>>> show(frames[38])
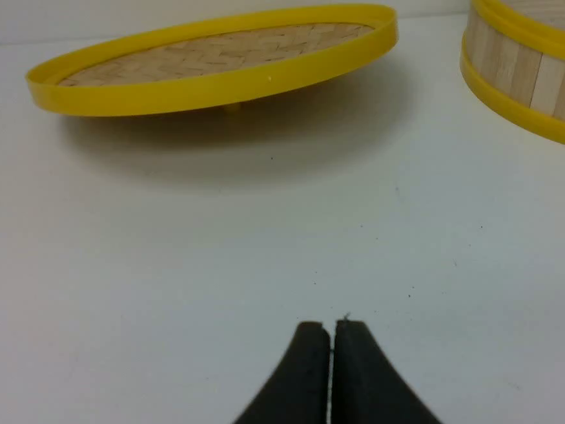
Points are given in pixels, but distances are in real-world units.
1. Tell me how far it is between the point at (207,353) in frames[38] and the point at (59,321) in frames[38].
7.7 cm
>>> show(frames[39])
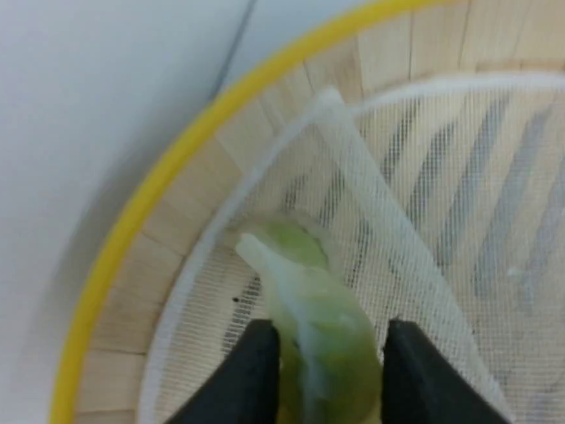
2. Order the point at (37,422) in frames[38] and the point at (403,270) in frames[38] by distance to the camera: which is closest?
the point at (37,422) in frames[38]
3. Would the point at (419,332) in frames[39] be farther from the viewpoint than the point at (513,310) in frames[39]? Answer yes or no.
no
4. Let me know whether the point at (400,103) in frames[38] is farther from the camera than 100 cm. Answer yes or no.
no
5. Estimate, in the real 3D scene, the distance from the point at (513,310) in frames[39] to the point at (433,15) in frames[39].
9.1 cm
